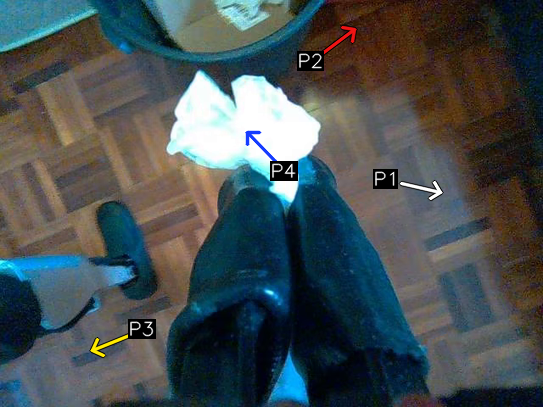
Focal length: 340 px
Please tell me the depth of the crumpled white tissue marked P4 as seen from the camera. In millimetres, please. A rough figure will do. 77 mm.
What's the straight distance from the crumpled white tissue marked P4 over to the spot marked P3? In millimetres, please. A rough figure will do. 749 mm.
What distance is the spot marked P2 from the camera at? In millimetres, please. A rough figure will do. 616 mm.
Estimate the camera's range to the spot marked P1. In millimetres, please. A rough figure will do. 626 mm.
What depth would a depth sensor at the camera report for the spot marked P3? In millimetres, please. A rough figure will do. 667 mm.
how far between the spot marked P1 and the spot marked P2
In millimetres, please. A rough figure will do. 336 mm.
